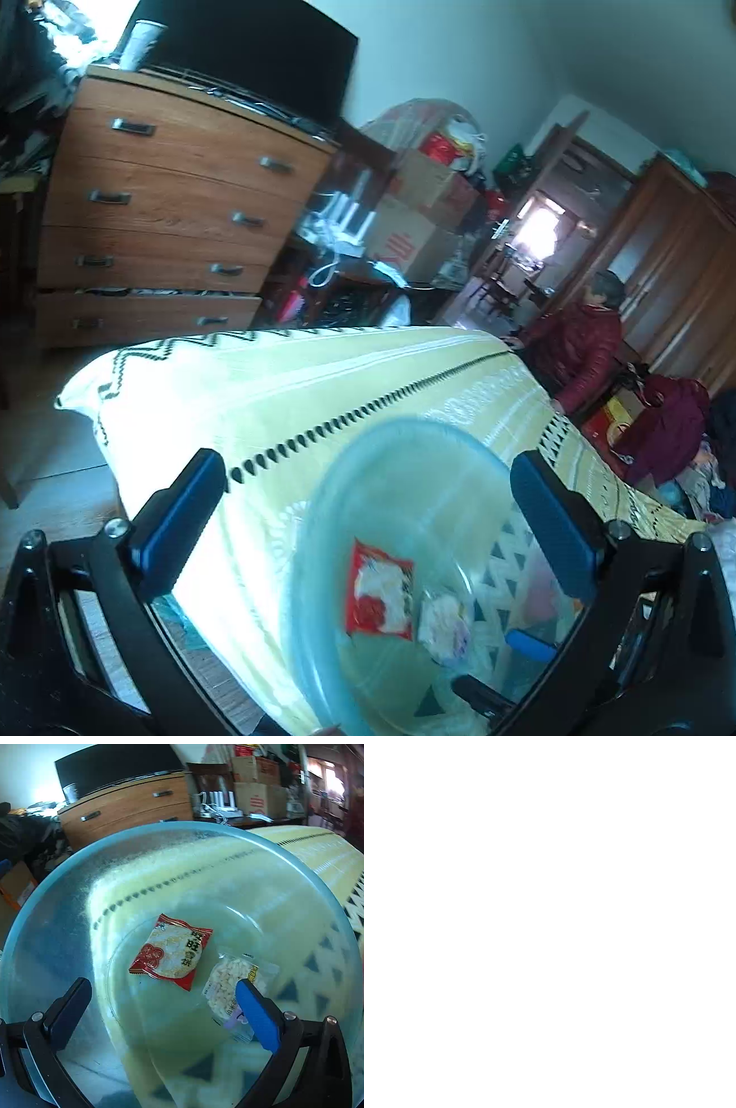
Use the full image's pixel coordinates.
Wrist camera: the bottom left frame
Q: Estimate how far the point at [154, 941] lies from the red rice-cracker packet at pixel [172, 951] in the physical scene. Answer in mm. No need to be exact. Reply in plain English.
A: Somewhere around 26 mm.
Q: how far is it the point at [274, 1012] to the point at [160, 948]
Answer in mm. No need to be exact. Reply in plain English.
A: Straight line: 152 mm.
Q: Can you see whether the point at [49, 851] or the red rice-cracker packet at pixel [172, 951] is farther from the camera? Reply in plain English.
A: That's the point at [49, 851].
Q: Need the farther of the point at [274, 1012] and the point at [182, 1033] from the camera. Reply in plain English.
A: The point at [182, 1033] is farther.
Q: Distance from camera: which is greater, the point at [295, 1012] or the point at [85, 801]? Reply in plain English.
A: The point at [85, 801].
